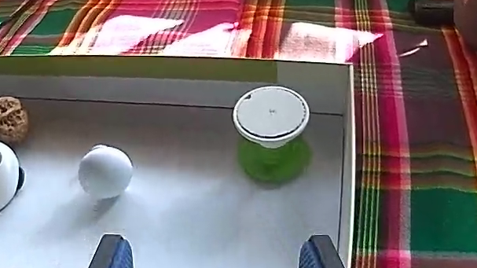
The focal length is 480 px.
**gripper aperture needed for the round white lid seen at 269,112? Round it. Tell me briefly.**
Maybe 3 cm.

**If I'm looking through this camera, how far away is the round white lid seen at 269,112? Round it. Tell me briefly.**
Maybe 22 cm.

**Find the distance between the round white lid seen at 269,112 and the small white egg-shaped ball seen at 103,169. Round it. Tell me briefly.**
8 cm or so.

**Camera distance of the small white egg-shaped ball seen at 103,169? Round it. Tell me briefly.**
It's roughly 22 cm from the lens.

